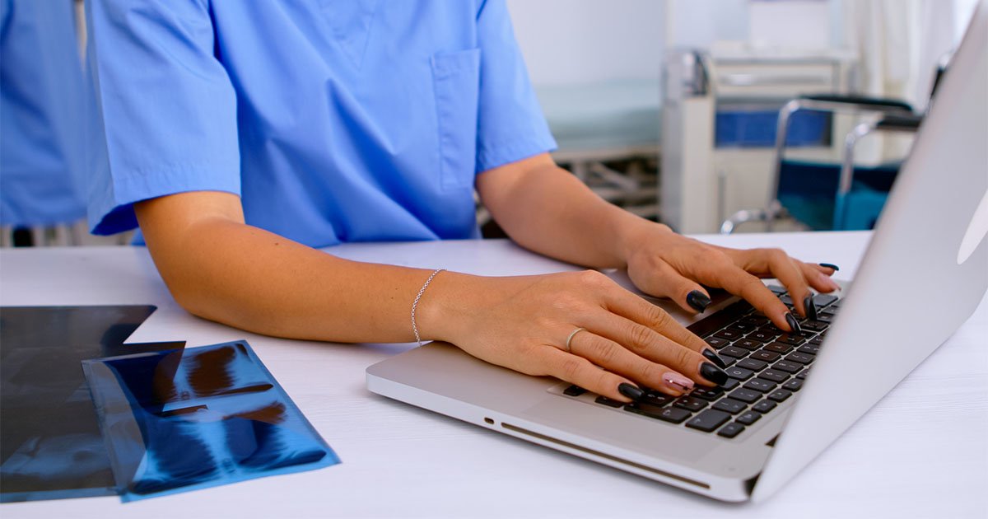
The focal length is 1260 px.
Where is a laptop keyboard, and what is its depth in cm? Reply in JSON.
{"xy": [746, 369], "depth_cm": 70.2}
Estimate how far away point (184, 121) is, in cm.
92.1
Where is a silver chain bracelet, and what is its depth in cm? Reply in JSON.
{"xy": [417, 303], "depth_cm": 79.2}
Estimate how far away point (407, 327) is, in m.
0.795
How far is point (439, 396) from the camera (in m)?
0.692
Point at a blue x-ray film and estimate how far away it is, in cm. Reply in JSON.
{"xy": [198, 420], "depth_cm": 69.6}
